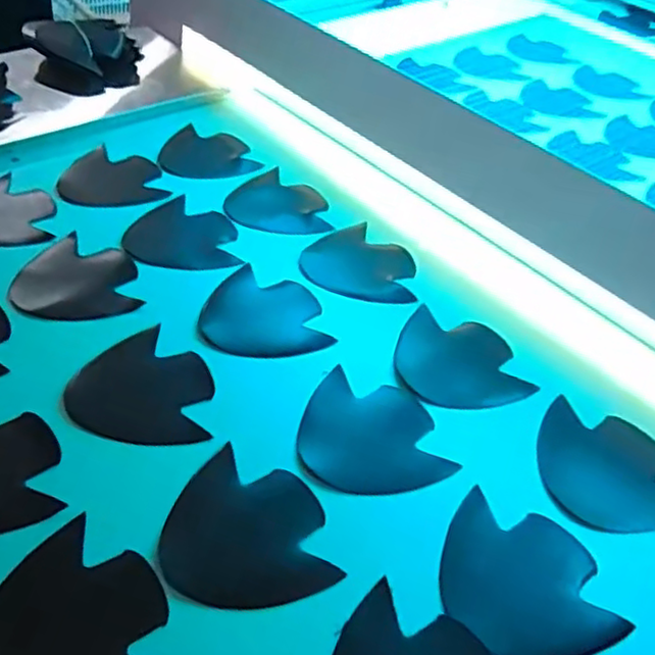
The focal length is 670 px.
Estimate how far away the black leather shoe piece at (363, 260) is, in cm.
109.2
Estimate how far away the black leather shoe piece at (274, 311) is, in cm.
98.9
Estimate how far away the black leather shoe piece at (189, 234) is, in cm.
110.1
